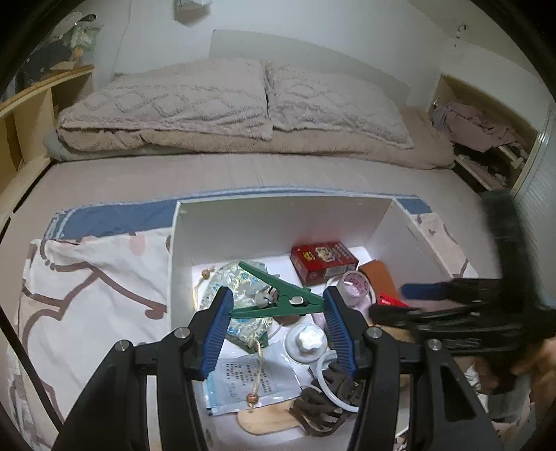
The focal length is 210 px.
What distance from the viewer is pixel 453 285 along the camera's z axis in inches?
6.34

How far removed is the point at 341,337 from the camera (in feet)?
0.266

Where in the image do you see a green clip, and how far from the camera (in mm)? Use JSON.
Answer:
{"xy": [278, 296], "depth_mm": 112}

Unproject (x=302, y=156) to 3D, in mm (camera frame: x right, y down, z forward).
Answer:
(84, -252, 630)

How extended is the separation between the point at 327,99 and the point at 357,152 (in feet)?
0.728

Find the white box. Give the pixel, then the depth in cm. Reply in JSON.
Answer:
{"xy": [278, 215], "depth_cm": 25.8}

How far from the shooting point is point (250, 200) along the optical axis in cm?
22.9

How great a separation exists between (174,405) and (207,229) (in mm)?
214

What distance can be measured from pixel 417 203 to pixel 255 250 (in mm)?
533

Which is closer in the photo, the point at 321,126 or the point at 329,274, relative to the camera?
the point at 329,274

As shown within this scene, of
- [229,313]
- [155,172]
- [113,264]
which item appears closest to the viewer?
[229,313]

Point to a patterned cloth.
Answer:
(90, 299)

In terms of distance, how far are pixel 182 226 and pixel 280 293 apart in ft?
0.503

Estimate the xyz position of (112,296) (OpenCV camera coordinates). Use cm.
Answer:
(-22.0, 8.0, 21.8)

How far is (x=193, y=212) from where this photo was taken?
21.7 centimetres

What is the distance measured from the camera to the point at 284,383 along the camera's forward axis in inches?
6.92

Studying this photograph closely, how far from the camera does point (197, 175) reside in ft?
1.522

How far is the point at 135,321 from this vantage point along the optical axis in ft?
0.691

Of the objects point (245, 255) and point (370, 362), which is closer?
point (370, 362)

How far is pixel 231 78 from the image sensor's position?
0.545m
